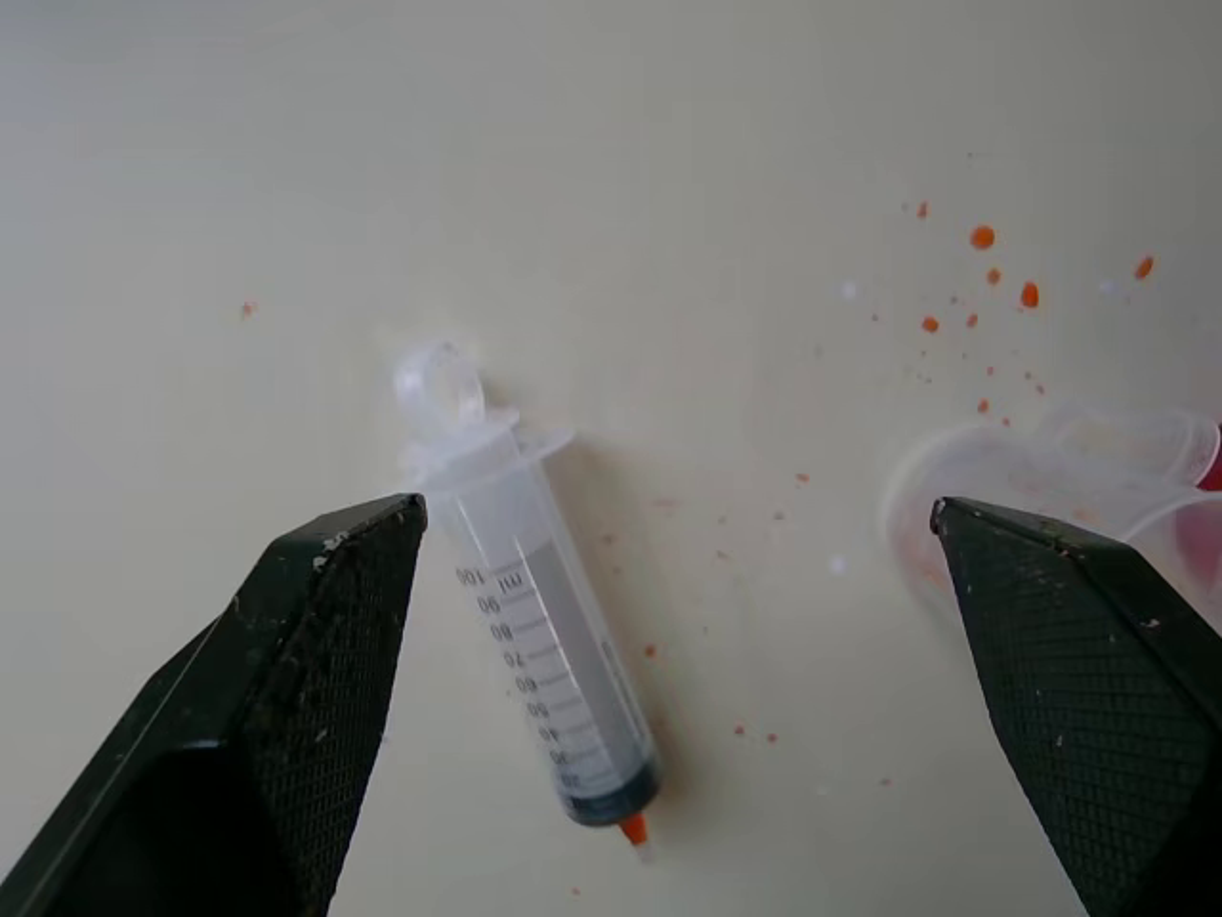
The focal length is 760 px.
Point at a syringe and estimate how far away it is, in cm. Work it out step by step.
Location: (545, 660)
Opposite edges: (433, 346), (650, 801)
Size in pixels = √((650 − 433)² + (801 − 346)²) = 504 px
Real size ≈ 15.7 cm
Distance = focal length × real size ÷ size in pixels = 760 × 15.7 ÷ 504 = 23.7 cm
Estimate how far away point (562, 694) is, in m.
0.23
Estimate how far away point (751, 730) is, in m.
0.27
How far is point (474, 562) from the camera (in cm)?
21.4
